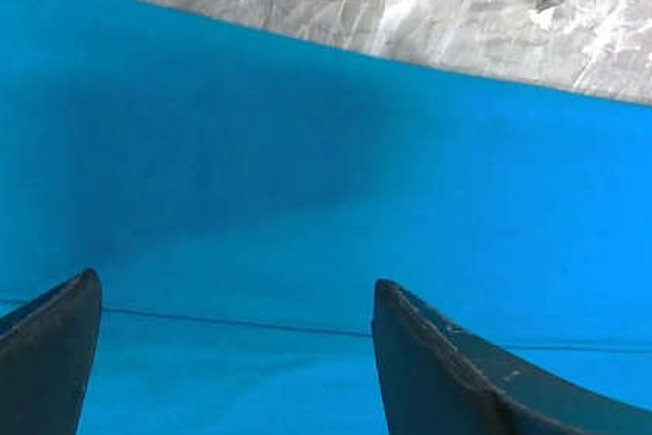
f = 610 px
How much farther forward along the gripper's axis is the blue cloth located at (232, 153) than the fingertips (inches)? 1.7 inches.
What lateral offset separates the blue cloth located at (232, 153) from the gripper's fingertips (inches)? 0.1 inches left.
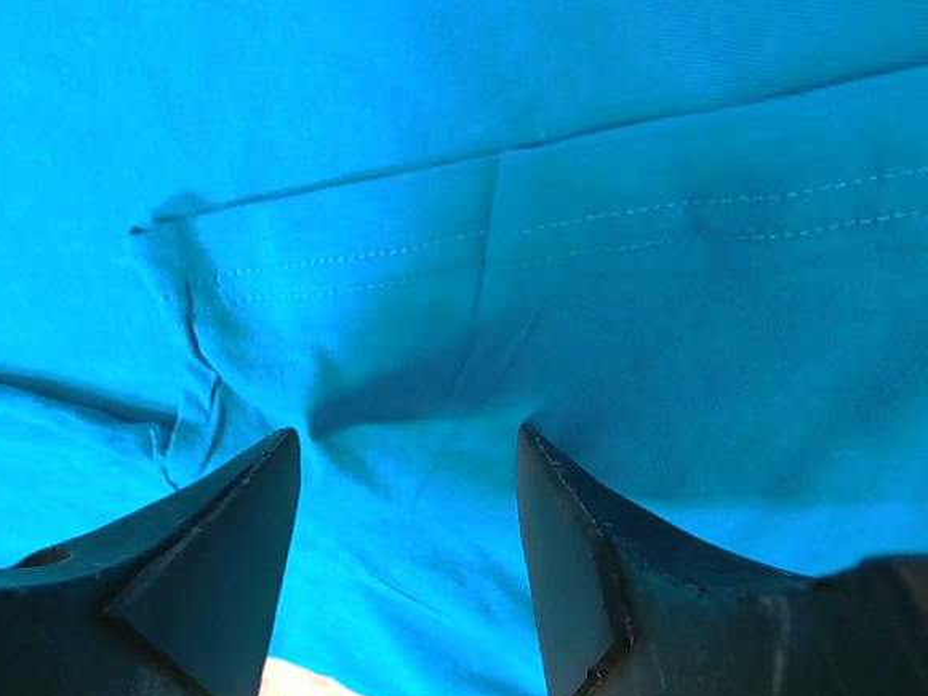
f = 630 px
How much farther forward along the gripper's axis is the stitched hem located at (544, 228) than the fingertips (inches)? 0.7 inches.
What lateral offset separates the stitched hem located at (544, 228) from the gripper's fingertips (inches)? 1.1 inches right.
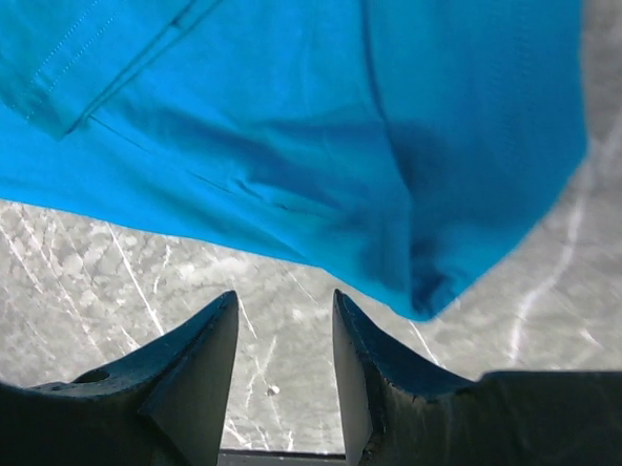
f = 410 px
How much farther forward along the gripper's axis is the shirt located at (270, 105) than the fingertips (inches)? 2.5 inches.
